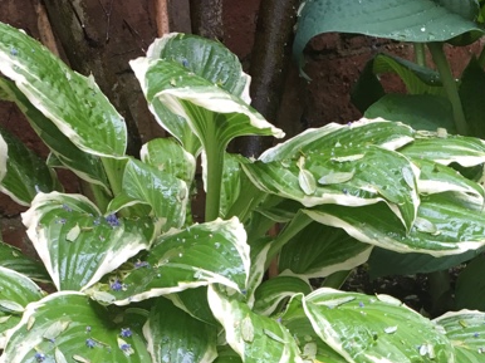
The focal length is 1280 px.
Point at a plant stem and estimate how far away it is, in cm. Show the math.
Location: (449, 87)
Opposite edges: (434, 42), (465, 135)
Size in pixels = √((465 − 434)² + (135 − 42)²) = 98 px
Physical size ≈ 6.6 cm
Depth = focal length × physical size ÷ size in pixels = 1280 × 6.6 ÷ 98 = 86.2 cm
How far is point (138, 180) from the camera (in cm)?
71.0
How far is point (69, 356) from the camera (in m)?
0.641
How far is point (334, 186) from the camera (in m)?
0.679
